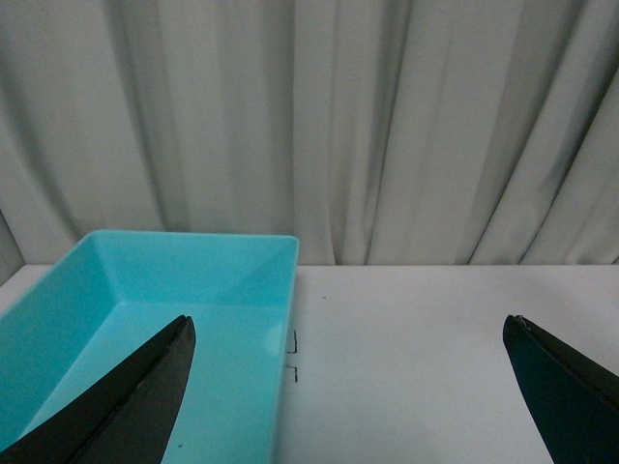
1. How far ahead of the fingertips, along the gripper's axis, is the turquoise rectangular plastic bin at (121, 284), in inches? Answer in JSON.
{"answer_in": 12.0}
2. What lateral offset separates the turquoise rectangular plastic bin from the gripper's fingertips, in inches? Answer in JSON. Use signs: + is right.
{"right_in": -9.5}
